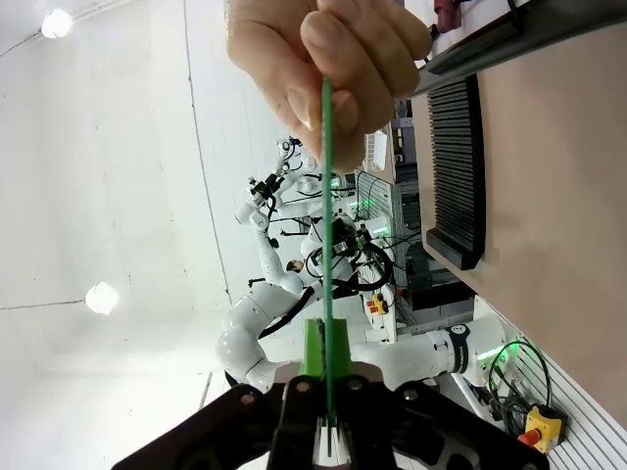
Input: How far apart are pixel (x=160, y=198) and pixel (x=523, y=175) in real space, point to point, in m? Tell me briefly.
Output: Measured point to point, pixel (x=160, y=198) and pixel (x=523, y=175) are 5.27m apart.
Input: From pixel (x=168, y=353), how far is pixel (x=232, y=89), in m? Tell me briefly.
Output: Taking depth into account, pixel (x=168, y=353) and pixel (x=232, y=89) are 3.81m apart.
Input: How far from the camera would you say pixel (x=168, y=353) is, in m? Tell me briefly.
Output: Pixel (x=168, y=353) is at a depth of 4.45m.
Input: Depth reading at pixel (x=599, y=75), in m? Tell me briefly.
Output: Pixel (x=599, y=75) appears at a camera distance of 0.25m.
Input: Pixel (x=160, y=198) — depth, in m? Tell me briefly.
Output: Looking through the camera, pixel (x=160, y=198) is about 4.96m away.
Input: Measure the straight-line distance from pixel (x=47, y=261) to pixel (x=599, y=75). Give it in m. Tell me briefly.
Output: Pixel (x=599, y=75) lies at a distance from pixel (x=47, y=261) of about 6.70m.
Input: Is pixel (x=232, y=89) nearer to the point the photo was taken from than pixel (x=523, y=175)? Reply YES or NO.
Output: NO
Input: How far back from the lens is pixel (x=193, y=396), in m? Tell me briefly.
Output: Measured from the camera, pixel (x=193, y=396) is 3.70m away.
